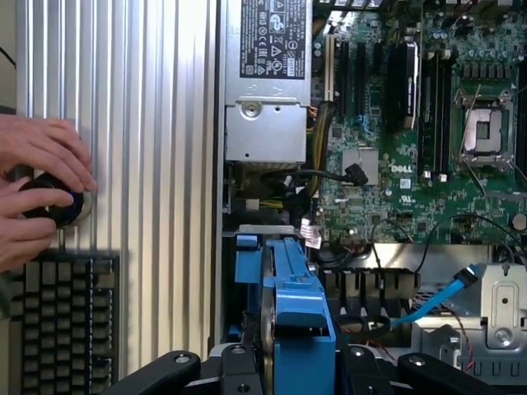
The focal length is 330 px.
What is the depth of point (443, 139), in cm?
39.6
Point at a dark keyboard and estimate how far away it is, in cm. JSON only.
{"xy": [62, 325], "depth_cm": 38.5}
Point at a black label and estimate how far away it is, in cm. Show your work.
Pixel: (273, 24)
Opposite edges: (240, 38), (304, 40)
Apparent size = sqrt((304 - 240)**2 + (40 - 38)**2) = 64 px
Physical size ~ 5.0 cm
Distance from the camera = focal length * physical size / apparent size = 330 * 5.0 / 64 = 25.8 cm
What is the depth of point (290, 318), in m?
0.099
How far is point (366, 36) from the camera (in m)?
0.397
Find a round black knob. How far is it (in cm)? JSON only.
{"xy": [62, 216], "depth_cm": 37.7}
